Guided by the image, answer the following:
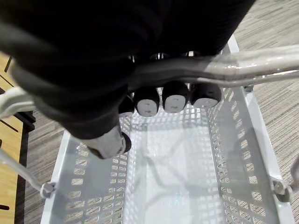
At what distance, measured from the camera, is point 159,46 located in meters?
0.07

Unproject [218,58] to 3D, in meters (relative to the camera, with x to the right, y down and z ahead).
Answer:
(0.039, -0.032, 0.076)

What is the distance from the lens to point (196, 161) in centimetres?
34.7

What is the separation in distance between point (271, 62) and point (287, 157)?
2.037 ft

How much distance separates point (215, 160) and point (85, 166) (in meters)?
0.29

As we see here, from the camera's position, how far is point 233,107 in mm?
202

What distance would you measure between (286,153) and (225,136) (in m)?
0.45

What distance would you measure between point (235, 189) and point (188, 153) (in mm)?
142

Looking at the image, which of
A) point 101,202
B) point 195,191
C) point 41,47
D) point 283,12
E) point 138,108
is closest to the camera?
point 41,47

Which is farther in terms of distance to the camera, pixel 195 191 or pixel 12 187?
pixel 12 187

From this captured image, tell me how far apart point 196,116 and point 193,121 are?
0.69 inches

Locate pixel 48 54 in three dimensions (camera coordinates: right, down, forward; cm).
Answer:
(-3.0, -1.9, 4.3)

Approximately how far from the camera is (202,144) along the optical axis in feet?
1.18

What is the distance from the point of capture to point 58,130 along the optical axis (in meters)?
1.01

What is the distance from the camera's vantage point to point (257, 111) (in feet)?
0.52

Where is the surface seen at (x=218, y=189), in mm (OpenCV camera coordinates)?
(159, 158, 310)

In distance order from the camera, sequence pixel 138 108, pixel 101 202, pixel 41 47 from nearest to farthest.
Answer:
1. pixel 41 47
2. pixel 138 108
3. pixel 101 202

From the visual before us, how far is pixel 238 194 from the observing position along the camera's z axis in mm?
210

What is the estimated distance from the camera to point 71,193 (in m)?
0.18

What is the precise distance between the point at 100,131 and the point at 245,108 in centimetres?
17.3

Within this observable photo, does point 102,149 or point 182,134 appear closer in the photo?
point 102,149

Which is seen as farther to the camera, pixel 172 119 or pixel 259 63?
pixel 172 119

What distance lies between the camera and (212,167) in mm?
333
